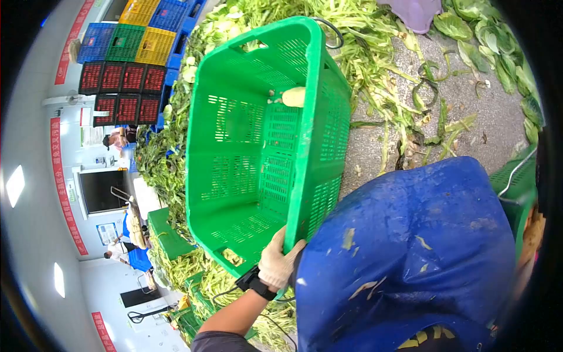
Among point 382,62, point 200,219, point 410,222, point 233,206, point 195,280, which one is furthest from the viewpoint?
point 195,280

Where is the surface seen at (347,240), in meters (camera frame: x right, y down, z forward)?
(0.112, 0.106, 0.250)

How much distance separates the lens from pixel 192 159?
60.0cm

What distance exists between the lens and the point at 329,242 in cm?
25.6

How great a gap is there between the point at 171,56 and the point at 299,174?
2.035 m

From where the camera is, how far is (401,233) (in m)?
0.269

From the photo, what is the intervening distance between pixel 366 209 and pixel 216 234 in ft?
1.889

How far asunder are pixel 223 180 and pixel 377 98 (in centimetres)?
67.2

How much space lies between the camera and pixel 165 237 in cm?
128.5

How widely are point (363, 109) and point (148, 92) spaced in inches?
77.02

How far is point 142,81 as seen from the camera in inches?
50.82

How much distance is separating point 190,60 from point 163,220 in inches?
54.88

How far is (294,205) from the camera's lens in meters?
0.320

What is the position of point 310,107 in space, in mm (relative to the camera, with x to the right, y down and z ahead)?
(57, -108, 282)

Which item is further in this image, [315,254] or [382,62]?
[382,62]

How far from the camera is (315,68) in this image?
0.876 ft

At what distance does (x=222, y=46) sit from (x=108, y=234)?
304.38 inches

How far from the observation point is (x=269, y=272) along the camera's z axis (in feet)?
1.031

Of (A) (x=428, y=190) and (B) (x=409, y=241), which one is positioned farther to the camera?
(A) (x=428, y=190)

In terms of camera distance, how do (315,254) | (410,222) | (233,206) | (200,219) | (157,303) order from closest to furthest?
1. (315,254)
2. (410,222)
3. (200,219)
4. (233,206)
5. (157,303)

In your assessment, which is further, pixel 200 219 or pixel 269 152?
pixel 269 152

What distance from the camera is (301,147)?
0.991 ft

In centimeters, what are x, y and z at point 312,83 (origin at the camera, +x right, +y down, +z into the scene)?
(6.2, -14.9, 27.3)
